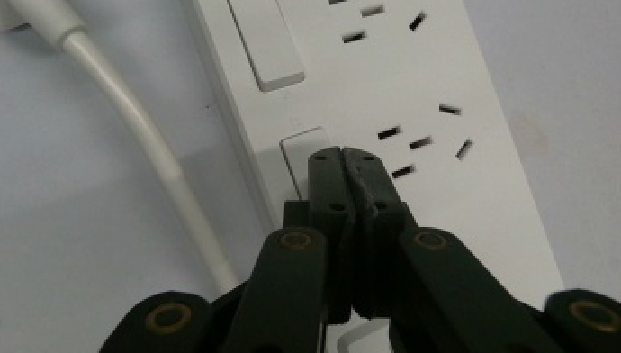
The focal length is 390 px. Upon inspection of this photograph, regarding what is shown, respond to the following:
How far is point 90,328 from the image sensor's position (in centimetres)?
11.7

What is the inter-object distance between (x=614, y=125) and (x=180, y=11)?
0.188 meters

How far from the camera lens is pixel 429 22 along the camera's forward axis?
12.5cm

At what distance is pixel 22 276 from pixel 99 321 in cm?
2.6

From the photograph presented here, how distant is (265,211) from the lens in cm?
11.5

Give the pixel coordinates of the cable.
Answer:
(135,114)

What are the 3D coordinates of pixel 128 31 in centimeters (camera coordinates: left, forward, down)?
(5.9, 12.7, -4.7)

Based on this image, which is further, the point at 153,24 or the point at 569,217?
the point at 569,217

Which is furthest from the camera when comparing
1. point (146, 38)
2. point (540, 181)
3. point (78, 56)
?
point (540, 181)

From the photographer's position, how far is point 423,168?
0.396 feet

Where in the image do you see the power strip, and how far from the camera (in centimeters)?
[470, 69], 12.7 centimeters

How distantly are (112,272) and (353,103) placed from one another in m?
0.090

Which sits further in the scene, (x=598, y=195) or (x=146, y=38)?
(x=598, y=195)

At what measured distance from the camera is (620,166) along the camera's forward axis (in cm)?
17.2

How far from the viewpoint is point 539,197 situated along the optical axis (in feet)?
0.524

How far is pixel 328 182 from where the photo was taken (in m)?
0.085

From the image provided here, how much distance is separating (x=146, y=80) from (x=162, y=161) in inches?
1.43

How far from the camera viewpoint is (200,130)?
0.426ft

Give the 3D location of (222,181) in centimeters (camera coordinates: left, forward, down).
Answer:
(2.9, 13.0, 0.2)
